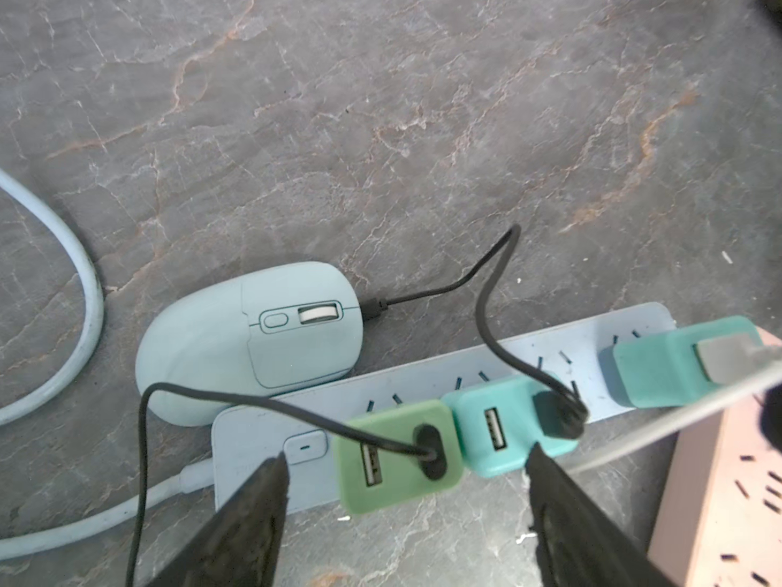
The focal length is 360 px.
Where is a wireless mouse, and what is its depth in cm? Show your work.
Pixel: (264, 333)
Edge pixels: (231, 279), (260, 395)
Span in the image = sqrt((260 - 231)^2 + (395 - 279)^2) = 120 px
Physical span: about 5.2 cm
Depth = focal length * physical span / span in the image = 360 * 5.2 / 120 = 15.6 cm
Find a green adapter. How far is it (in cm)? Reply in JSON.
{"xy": [382, 478], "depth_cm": 11.3}
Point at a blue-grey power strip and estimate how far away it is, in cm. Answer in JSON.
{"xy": [253, 434], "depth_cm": 15.5}
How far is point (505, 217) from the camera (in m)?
0.231
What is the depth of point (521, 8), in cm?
29.3
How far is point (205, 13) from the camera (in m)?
0.261
